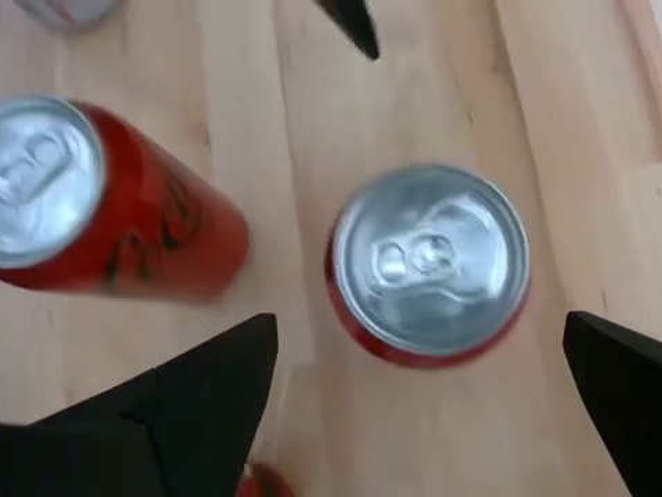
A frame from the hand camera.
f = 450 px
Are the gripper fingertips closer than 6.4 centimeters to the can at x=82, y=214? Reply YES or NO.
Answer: NO
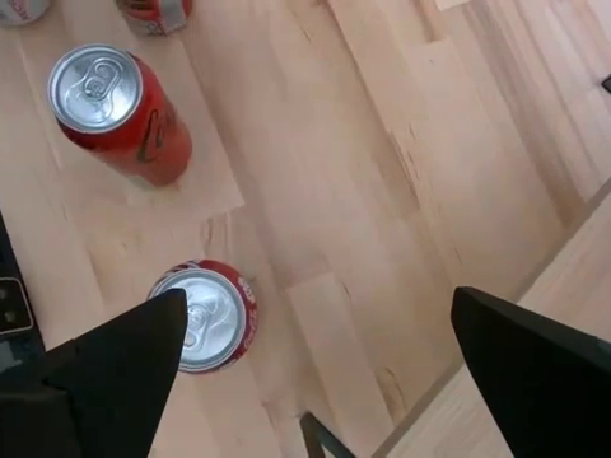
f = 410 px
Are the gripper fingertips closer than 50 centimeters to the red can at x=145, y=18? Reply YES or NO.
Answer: YES
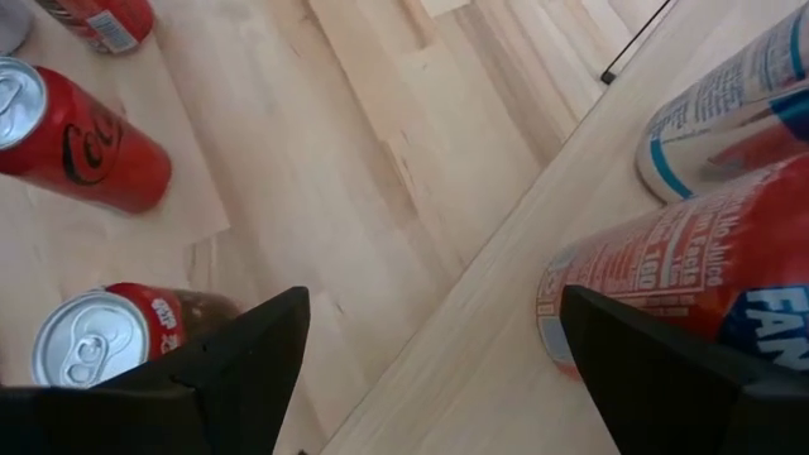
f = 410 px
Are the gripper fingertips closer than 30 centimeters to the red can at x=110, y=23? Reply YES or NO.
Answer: NO
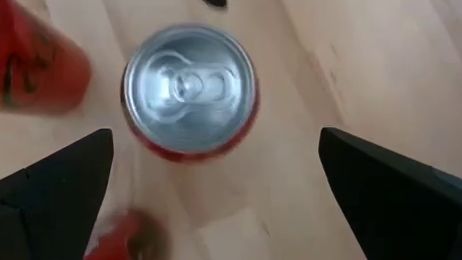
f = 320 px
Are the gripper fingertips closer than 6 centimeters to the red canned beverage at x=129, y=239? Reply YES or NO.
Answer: NO
